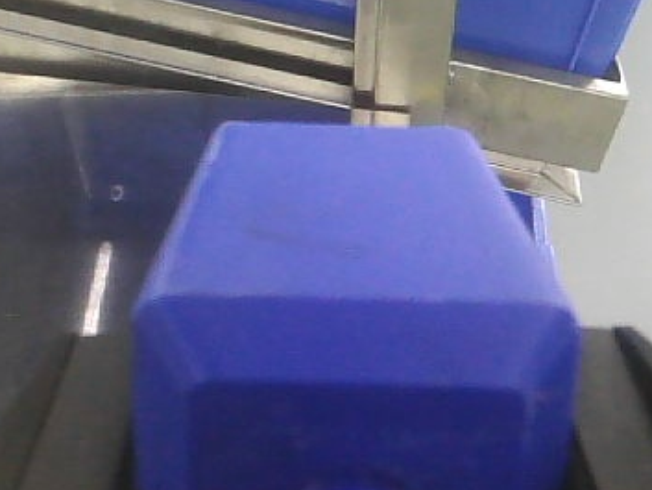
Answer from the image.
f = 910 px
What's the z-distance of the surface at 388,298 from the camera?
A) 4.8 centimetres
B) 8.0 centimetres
B

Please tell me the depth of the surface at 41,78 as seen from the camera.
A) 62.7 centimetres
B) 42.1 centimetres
A

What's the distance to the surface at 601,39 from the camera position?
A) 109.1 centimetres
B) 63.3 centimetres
B

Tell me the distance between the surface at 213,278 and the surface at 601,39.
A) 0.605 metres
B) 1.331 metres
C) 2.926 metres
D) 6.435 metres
A

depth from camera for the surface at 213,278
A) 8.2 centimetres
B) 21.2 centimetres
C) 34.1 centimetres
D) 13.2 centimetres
A

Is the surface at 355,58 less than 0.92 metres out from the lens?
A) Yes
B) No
A

